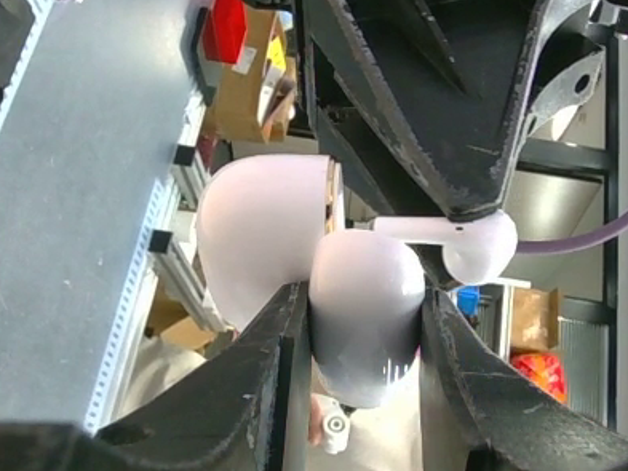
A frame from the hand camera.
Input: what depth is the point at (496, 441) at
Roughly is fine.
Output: 7 centimetres
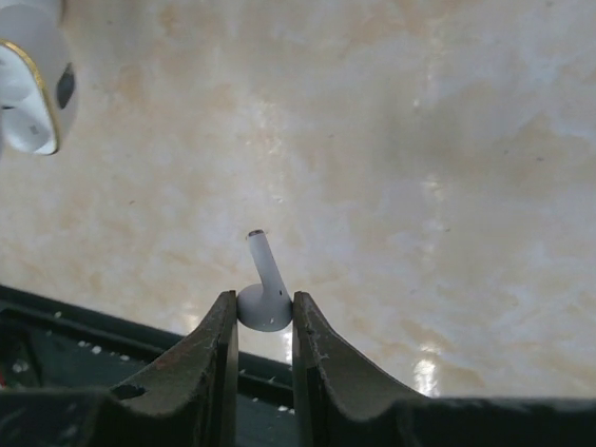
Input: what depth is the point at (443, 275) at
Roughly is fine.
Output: 23 centimetres
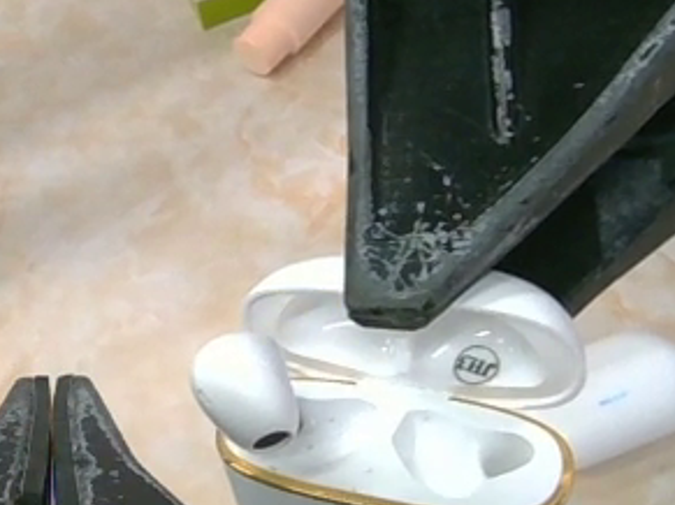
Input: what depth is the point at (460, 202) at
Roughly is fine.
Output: 16 centimetres
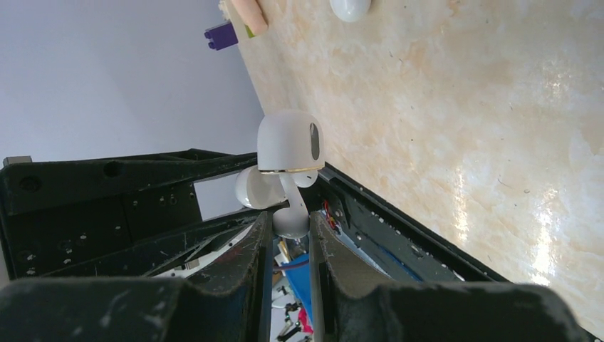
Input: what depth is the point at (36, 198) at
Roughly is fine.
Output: 14 centimetres
